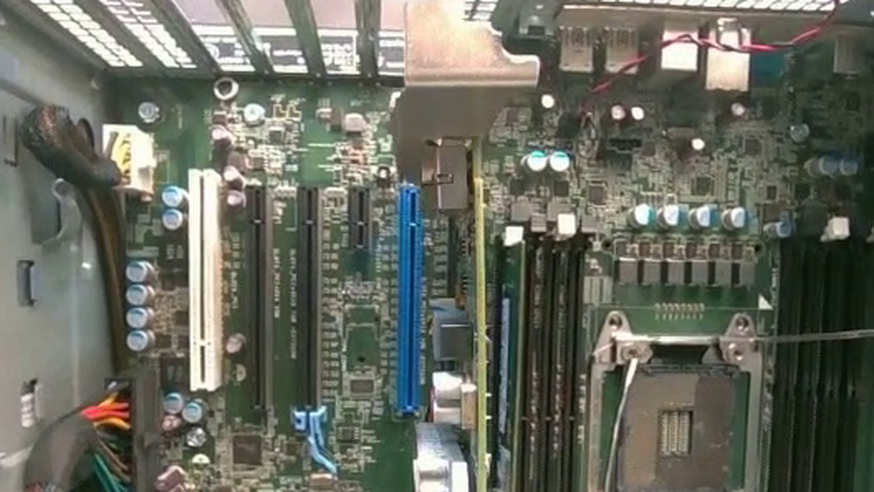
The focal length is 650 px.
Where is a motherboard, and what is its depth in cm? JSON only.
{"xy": [298, 277], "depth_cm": 26.7}
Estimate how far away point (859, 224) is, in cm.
27.0
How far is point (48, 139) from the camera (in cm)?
19.7
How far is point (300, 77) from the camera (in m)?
0.260
